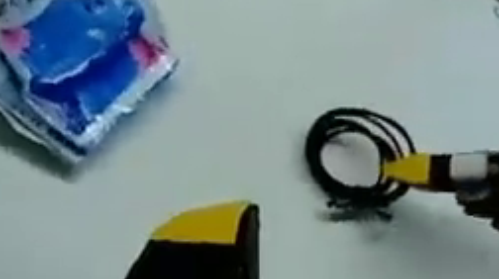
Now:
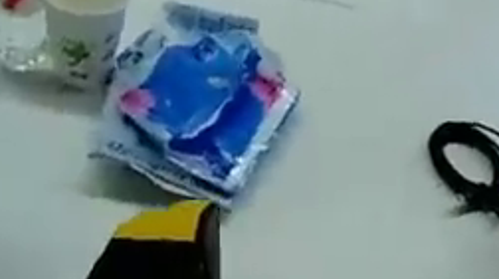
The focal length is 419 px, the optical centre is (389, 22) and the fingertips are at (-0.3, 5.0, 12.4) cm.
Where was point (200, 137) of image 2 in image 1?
[61, 85]
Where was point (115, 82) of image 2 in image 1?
[3, 17]
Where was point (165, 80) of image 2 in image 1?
[49, 23]
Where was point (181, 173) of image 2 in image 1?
[37, 118]
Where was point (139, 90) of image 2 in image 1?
[22, 28]
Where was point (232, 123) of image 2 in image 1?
[100, 78]
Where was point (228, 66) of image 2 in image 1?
[113, 21]
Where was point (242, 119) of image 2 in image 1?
[113, 76]
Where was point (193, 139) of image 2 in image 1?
[54, 86]
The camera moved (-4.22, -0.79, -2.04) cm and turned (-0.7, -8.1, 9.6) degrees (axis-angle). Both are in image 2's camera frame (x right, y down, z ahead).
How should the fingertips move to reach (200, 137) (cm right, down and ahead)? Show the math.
Match in image 1: (61, 85)
Lens distortion: too large to triangulate
Estimated depth ≈ 26.4 cm
Right of the camera ≈ -13.3 cm
Down from the camera ≈ 8.1 cm
From the fingertips = (right, down, depth) - fingertips = (-13.3, 8.1, 26.4) - (-0.3, 5.0, 12.4) = (-13.0, 3.1, 14.0) cm
Is that point where the fingertips would close? no
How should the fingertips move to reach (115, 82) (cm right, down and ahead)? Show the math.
Match in image 1: (3, 17)
Lens distortion: too large to triangulate
Estimated depth ≈ 27.6 cm
Right of the camera ≈ -21.5 cm
Down from the camera ≈ 4.7 cm
From the fingertips = (right, down, depth) - fingertips = (-21.5, 4.7, 27.6) - (-0.3, 5.0, 12.4) = (-21.2, -0.3, 15.2) cm
Is that point where the fingertips would close? no
